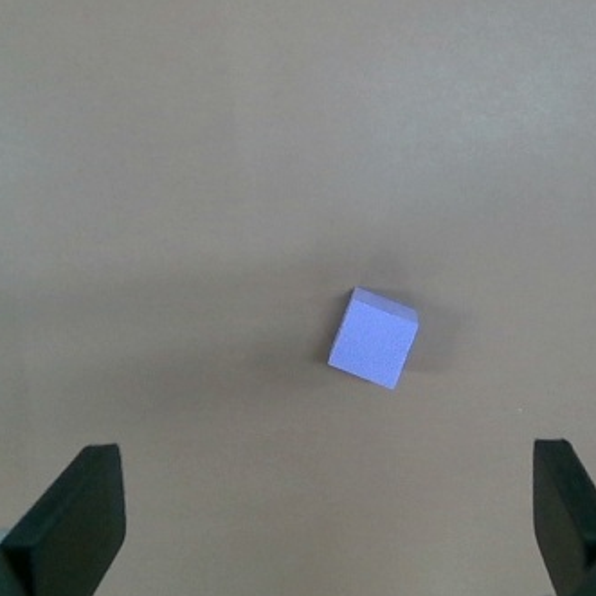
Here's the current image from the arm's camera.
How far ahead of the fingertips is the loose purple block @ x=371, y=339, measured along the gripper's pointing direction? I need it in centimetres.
41.2
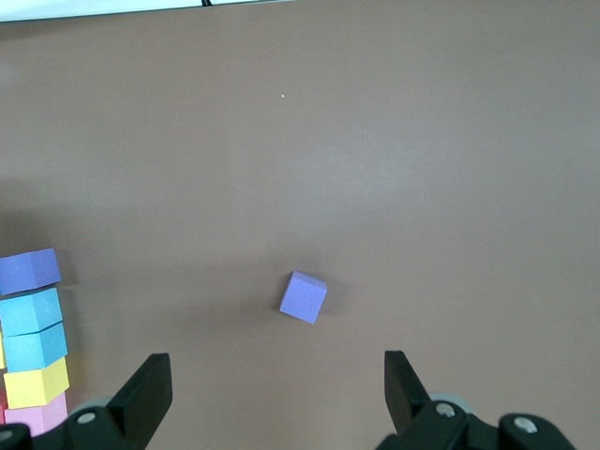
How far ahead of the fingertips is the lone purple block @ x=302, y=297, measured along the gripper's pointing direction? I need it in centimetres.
41.2
